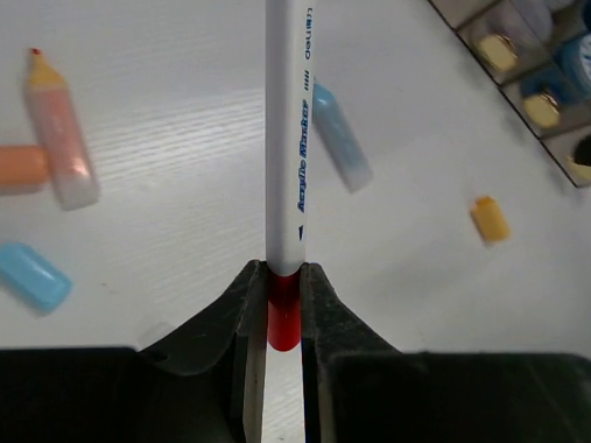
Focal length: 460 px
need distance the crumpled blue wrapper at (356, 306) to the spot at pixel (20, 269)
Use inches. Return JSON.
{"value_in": null}
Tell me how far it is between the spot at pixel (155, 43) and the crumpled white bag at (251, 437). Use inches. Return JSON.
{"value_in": null}
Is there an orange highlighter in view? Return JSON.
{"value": true}
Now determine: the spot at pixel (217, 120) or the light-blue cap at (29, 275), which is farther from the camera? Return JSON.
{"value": "spot at pixel (217, 120)"}
